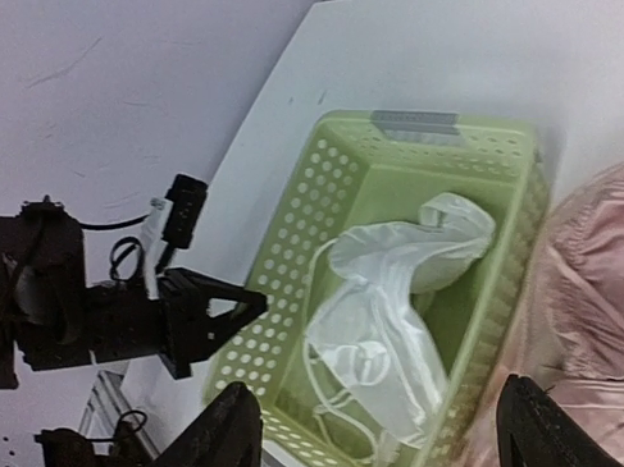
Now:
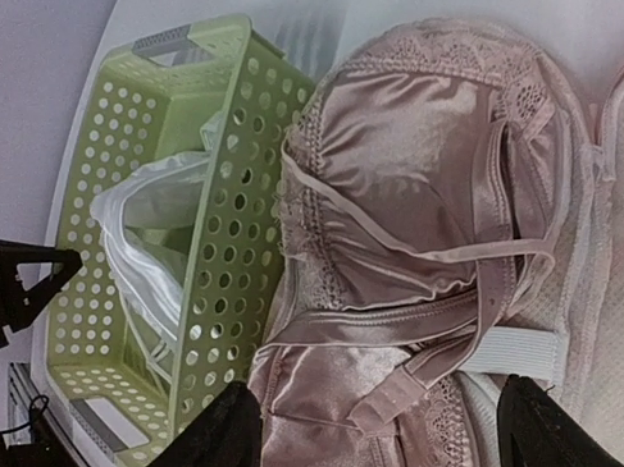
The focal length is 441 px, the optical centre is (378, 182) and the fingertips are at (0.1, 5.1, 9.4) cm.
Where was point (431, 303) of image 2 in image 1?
out of view
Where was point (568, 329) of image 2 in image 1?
out of view
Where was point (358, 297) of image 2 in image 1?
[616, 369]
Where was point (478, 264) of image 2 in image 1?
out of view
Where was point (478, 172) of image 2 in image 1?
out of view
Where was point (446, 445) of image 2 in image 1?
out of view
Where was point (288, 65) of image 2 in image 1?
[544, 170]
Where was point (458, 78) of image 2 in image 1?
out of view
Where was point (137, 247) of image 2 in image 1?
[409, 308]
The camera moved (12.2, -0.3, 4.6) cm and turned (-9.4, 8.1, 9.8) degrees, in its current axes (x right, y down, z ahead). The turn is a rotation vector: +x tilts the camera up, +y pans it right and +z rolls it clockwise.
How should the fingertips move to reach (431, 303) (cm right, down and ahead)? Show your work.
In image 1: out of view, so can't triangulate
Depth: about 19.1 cm
Right of the camera: about 2.4 cm
Down from the camera: about 5.4 cm
From the fingertips = (right, down, depth) - fingertips = (2.4, 5.4, 19.1) - (0.1, 5.1, 9.4) = (2.3, 0.3, 9.7) cm
Between the fingers? no
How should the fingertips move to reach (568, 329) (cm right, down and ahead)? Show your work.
In image 1: out of view, so can't triangulate
Depth: about 17.8 cm
Right of the camera: about 8.5 cm
Down from the camera: about 6.6 cm
From the fingertips = (right, down, depth) - fingertips = (8.5, 6.6, 17.8) - (0.1, 5.1, 9.4) = (8.4, 1.5, 8.4) cm
Between the fingers? no
